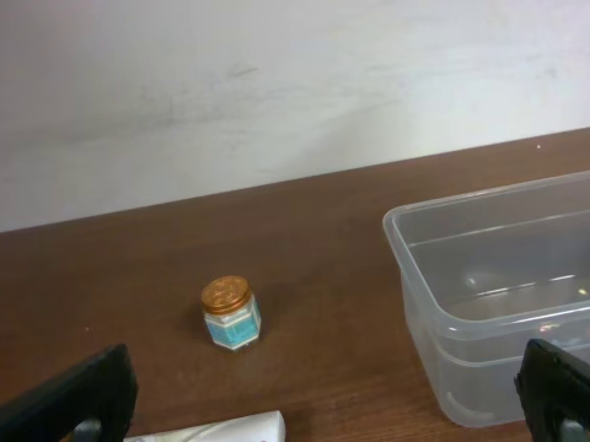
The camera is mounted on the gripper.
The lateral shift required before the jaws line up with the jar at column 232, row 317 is 8 centimeters left.
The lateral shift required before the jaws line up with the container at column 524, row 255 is 16 centimeters right.
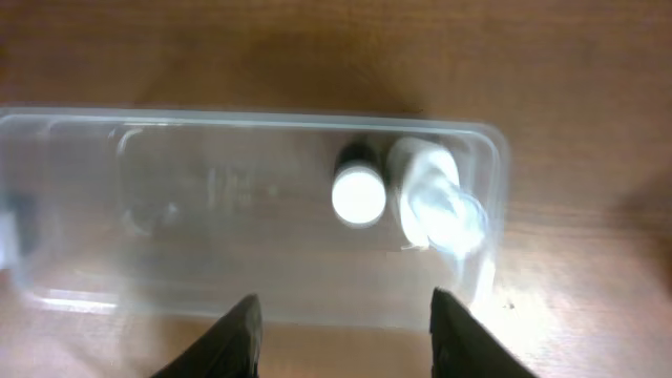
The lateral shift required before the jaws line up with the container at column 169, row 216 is 16 centimeters left.
